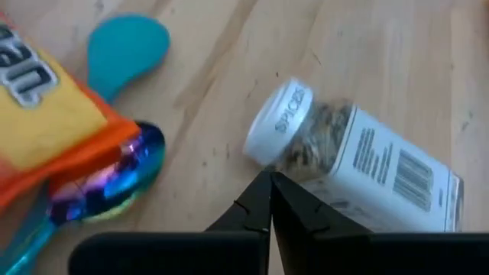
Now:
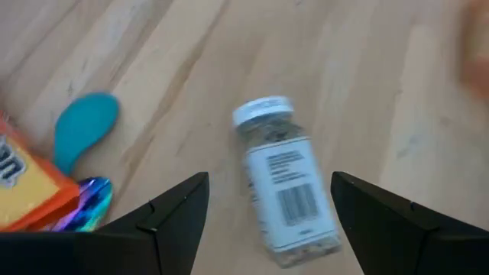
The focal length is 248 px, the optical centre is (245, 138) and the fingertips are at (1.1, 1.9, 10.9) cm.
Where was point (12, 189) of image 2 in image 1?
[33, 110]
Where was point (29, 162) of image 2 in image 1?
[61, 74]
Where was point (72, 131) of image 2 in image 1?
[113, 51]
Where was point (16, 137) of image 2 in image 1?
[30, 44]
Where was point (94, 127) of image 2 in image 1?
[141, 53]
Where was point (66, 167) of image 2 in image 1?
[105, 98]
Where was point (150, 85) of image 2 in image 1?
[205, 19]
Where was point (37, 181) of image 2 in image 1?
[77, 103]
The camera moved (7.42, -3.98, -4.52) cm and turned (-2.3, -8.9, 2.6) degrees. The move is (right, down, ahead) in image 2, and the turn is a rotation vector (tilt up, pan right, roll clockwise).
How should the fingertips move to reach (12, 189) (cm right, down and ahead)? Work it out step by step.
Same point in image 1: (33, 110)
Lens distortion: small
Without the rotation = (33, 110) rotated by (2.3, 8.9, -2.6) degrees = (90, 111)
Parallax in x = 90 - 12 = 78 px
Pixels from centre = 90 - 245 = -155 px
Depth = (focal length * move right - pixels from centre * move ahead) / parallax = (248 * 7.42 - (-155) * (-4.52)) / 78 = (1840.16 - 700.6) / 78 = 1139.56 / 78 = 14.6 cm
Right of the camera: about -13.9 cm
Down from the camera: about 3.0 cm
Offset = (right, down, depth) - fingertips = (-13.9, 3.0, 14.6) - (1.1, 1.9, 10.9) = (-15.0, 1.1, 3.7) cm
Would closing now pinch that exact spot? no
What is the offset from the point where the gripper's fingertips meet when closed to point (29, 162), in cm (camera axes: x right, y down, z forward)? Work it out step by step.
Same point in image 1: (61, 74)
Lens distortion: small
Without the rotation = (61, 74) rotated by (2.3, 8.9, -2.6) degrees = (111, 77)
Parallax in y = 77 - 162 = -85 px
Pixels from centre = 77 - 138 = -61 px
Depth = (focal length * move down - pixels from centre * move ahead) / parallax = (248 * (-3.98) - (-61) * (-4.52)) / (-85) = (-987.04 - 275.72) / (-85) = -1262.76 / (-85) = 14.9 cm
Right of the camera: about -13.2 cm
Down from the camera: about 1.5 cm
Offset = (right, down, depth) - fingertips = (-13.2, 1.5, 14.9) - (1.1, 1.9, 10.9) = (-14.3, -0.4, 4.0) cm
Would closing now pinch that exact spot? no
